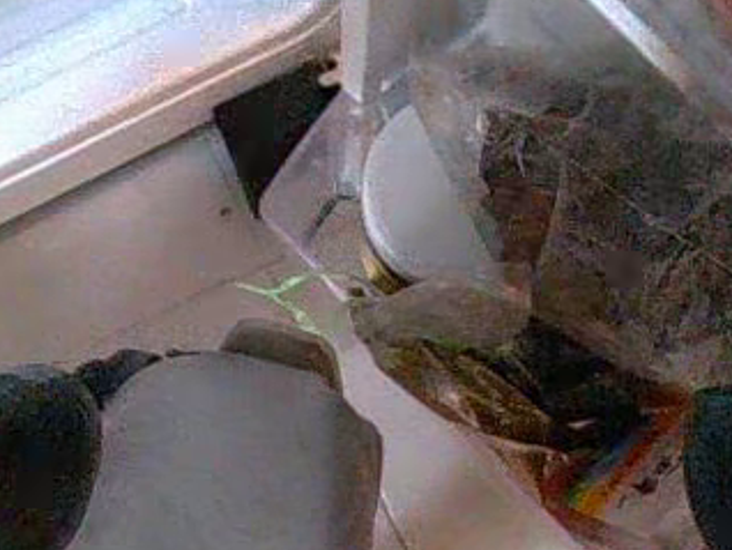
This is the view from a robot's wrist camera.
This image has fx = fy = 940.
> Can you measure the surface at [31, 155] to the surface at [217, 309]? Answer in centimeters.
13.7 centimeters
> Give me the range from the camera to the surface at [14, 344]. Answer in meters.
0.522 meters
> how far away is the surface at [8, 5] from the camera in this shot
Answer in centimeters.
44.9 centimeters
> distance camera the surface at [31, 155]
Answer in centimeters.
45.2 centimeters
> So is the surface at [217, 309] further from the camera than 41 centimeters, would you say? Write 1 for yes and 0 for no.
1
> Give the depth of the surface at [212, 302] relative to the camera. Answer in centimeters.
53.2 centimeters
